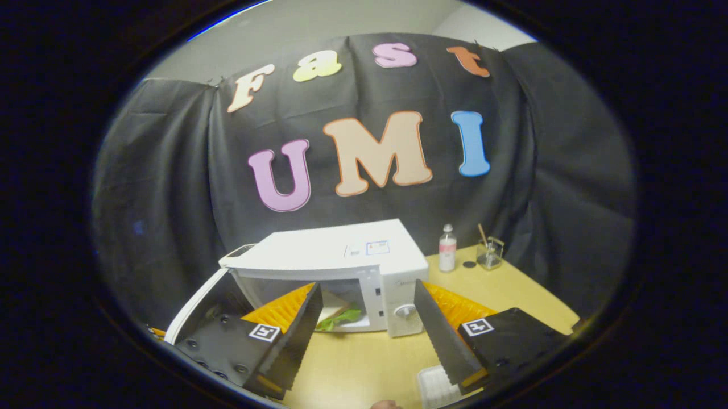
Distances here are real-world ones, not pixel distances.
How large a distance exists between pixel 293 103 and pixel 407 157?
55.4 cm

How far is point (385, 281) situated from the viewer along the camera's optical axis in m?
0.28

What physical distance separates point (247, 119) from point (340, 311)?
95.0 centimetres

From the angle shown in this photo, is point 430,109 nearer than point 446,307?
No

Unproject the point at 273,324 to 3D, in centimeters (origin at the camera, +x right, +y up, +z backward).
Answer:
(-5.4, -7.8, -7.6)

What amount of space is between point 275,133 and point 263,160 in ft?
0.47

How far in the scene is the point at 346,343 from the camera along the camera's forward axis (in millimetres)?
332

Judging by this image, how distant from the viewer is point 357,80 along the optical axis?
0.59m

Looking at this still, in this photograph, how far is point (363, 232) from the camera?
0.50 m

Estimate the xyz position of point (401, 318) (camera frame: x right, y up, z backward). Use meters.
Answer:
(0.074, -0.250, -0.298)

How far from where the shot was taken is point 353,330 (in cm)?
35.4

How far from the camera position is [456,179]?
67.4cm

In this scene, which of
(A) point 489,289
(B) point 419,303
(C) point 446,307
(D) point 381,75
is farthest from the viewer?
(D) point 381,75

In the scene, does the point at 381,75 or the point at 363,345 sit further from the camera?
the point at 381,75

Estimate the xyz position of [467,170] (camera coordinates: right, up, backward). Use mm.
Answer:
(429, 183, -663)

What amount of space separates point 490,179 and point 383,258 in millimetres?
679

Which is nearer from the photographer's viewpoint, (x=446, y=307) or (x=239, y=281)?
(x=446, y=307)

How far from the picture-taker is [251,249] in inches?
16.37

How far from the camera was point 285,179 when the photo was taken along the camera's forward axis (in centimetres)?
69.1

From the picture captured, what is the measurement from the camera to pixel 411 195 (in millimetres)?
696

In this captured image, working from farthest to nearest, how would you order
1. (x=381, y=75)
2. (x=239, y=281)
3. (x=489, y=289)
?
(x=381, y=75) > (x=489, y=289) > (x=239, y=281)

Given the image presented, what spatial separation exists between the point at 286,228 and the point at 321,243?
0.39 metres

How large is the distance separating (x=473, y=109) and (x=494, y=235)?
689mm
